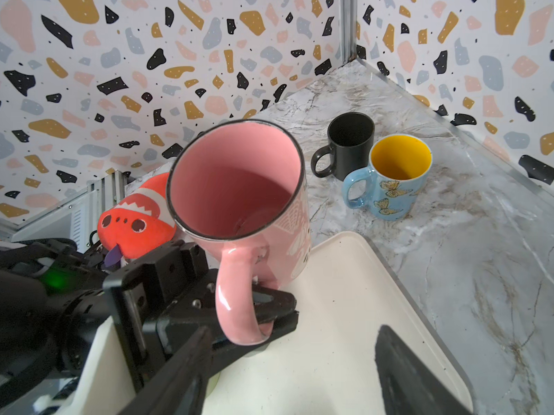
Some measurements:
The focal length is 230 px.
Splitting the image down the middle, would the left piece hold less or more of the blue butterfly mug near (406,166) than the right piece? less
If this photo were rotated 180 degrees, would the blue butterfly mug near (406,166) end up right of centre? no
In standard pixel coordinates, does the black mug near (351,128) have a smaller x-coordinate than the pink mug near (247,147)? no
